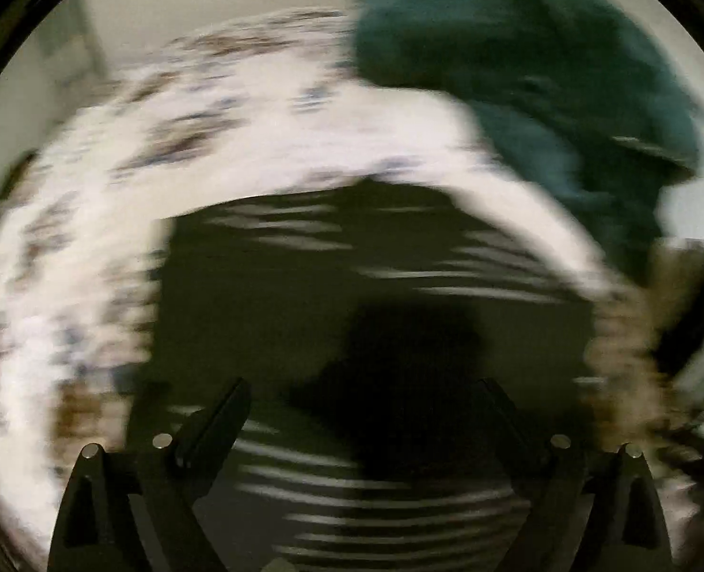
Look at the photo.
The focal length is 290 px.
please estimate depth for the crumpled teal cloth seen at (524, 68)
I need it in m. 0.361 meters
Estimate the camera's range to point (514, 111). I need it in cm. 38.1 centimeters
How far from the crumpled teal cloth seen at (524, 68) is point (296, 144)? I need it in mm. 446 millimeters
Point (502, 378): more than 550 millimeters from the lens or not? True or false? false
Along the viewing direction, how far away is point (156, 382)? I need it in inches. 9.8 inches
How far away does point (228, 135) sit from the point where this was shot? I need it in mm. 423 millimeters
